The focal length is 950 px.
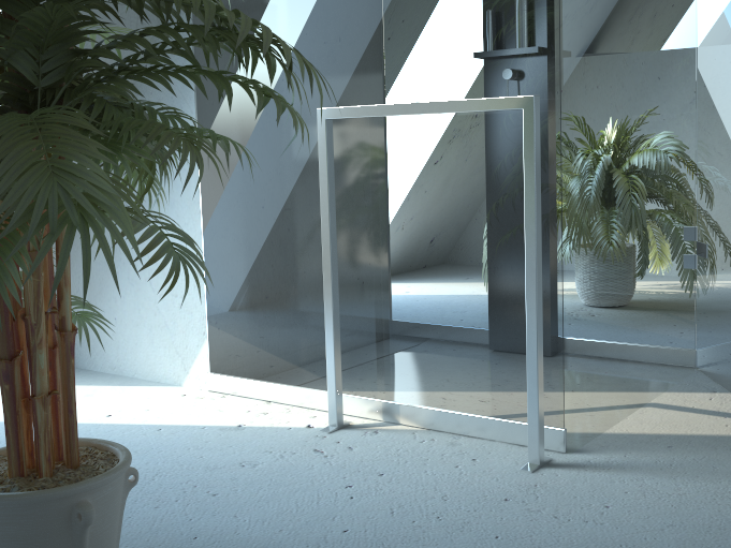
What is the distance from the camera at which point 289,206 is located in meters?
2.75

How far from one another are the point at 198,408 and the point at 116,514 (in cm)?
128

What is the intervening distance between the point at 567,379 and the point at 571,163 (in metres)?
0.76

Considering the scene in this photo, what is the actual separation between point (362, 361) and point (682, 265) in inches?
46.0

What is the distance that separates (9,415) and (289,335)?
4.39 feet

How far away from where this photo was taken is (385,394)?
263 cm

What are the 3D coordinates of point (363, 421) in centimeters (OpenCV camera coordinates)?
(-1, 41, 265)

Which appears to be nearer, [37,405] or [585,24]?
[37,405]

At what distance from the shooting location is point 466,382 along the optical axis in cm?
247

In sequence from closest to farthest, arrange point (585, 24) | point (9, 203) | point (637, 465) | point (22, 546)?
1. point (9, 203)
2. point (22, 546)
3. point (637, 465)
4. point (585, 24)

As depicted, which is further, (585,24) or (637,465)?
(585,24)

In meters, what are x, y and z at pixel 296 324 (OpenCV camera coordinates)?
(-0.20, 0.15, 2.79)

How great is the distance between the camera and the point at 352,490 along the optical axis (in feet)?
6.98

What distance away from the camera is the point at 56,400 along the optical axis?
5.26 feet

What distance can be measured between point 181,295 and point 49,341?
1485 mm

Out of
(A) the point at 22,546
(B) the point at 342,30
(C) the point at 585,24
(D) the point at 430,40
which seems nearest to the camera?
(A) the point at 22,546

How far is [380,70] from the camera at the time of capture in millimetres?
2503

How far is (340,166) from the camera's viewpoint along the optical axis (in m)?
2.62

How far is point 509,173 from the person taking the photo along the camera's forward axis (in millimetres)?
2314

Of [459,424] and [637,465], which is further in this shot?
[459,424]

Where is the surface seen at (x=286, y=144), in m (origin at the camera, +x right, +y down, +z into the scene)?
(-0.23, -0.37, 2.73)

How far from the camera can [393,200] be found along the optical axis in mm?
2530

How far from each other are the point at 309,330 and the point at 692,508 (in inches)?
47.6
